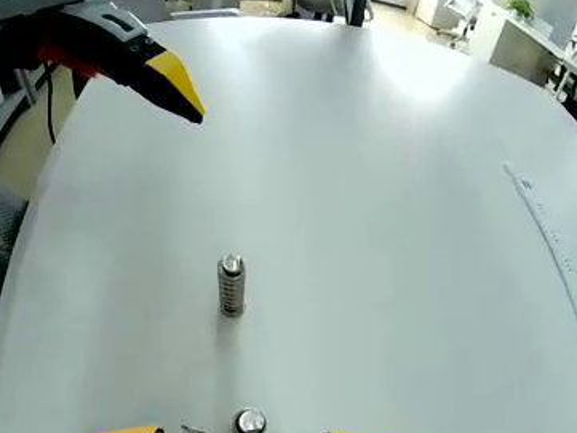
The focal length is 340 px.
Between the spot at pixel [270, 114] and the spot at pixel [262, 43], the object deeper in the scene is the spot at pixel [262, 43].
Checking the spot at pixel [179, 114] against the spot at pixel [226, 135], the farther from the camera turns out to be the spot at pixel [226, 135].
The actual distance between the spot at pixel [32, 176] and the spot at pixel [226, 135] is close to 140.7 cm.
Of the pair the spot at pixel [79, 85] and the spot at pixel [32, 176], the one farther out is the spot at pixel [32, 176].
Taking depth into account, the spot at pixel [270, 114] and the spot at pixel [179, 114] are 20.4 cm apart.
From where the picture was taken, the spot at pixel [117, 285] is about 22.0 cm away.
